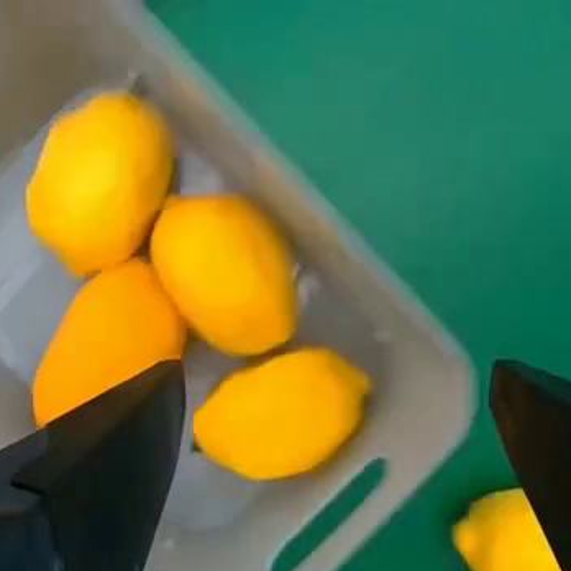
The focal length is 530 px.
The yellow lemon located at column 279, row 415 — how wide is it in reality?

5.9 cm

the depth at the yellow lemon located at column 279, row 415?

19.4 cm

